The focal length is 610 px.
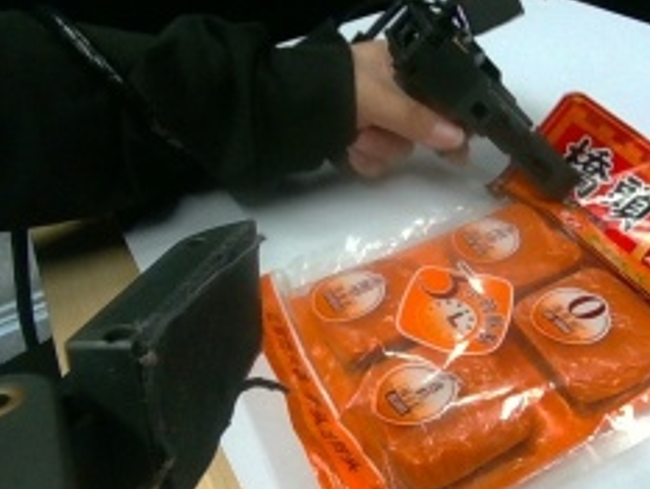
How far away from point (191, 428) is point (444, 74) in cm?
27.7

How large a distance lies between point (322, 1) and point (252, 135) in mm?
1000

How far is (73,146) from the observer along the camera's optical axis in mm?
366

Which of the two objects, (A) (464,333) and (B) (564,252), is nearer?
(A) (464,333)

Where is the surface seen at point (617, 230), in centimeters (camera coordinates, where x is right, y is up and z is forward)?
(15.9, 0.7, 30.9)

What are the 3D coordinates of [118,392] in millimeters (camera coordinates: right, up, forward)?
(-21, -15, 68)

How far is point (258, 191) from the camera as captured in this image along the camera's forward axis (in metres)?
0.43

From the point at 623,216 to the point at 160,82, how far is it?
26.4 cm

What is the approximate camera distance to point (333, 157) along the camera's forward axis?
380mm

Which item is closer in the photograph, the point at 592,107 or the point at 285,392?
the point at 285,392

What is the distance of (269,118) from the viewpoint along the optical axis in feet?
1.16

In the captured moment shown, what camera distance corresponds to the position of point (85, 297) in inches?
15.48

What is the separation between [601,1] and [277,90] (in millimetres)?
1518

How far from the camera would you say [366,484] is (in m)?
0.24

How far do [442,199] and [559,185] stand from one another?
0.08m

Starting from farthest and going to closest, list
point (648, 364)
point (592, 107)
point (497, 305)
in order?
point (592, 107), point (497, 305), point (648, 364)

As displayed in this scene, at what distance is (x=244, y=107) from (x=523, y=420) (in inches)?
8.78

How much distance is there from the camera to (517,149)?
1.086 feet

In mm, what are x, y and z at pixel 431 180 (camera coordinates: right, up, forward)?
(72, 43, 401)

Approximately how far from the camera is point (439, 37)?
31.0cm

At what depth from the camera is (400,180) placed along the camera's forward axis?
407 mm

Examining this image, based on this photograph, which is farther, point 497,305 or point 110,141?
point 110,141

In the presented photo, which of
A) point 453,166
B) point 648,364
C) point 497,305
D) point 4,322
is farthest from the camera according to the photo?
point 4,322
